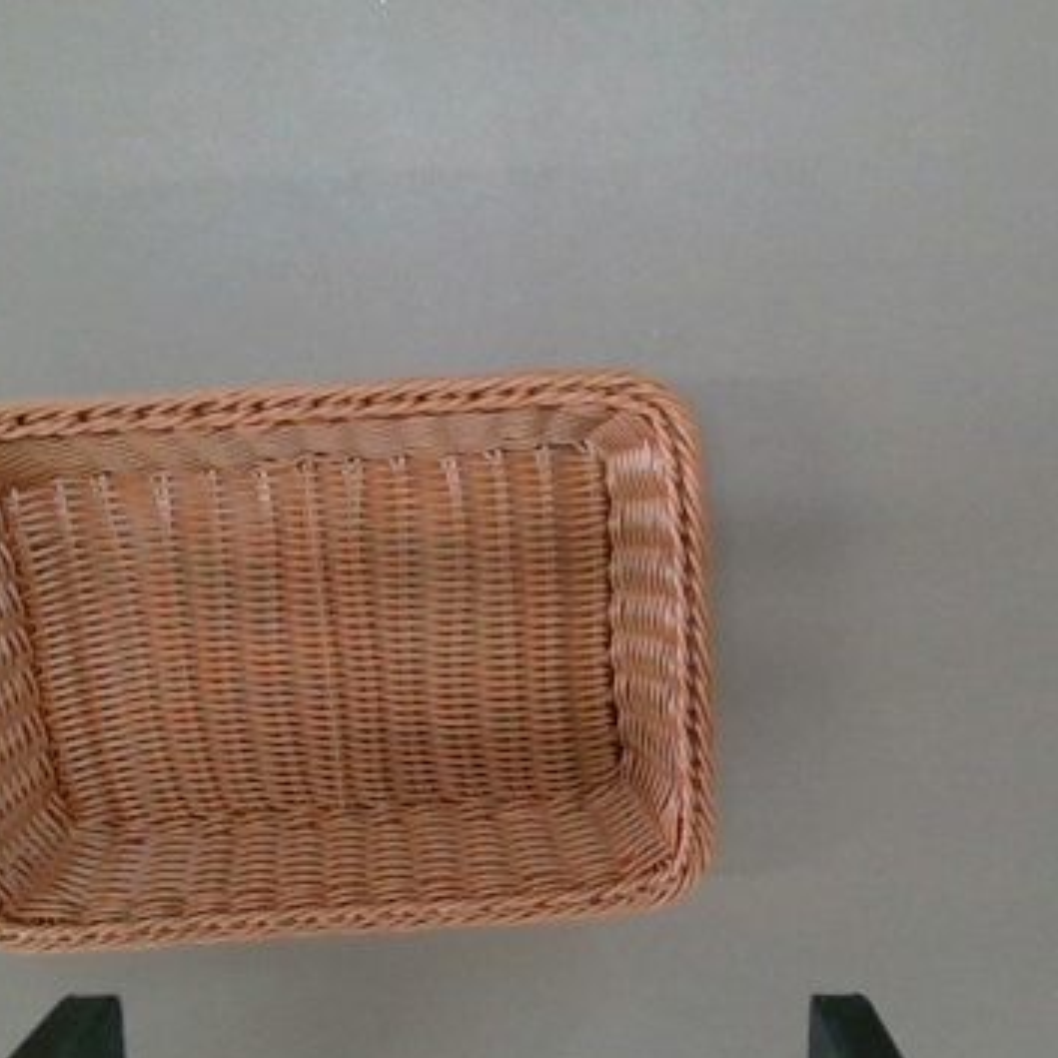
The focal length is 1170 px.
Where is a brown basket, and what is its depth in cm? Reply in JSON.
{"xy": [289, 657], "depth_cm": 55.1}
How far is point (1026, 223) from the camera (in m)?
0.520
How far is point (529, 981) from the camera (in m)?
0.601
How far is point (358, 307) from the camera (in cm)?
51.7
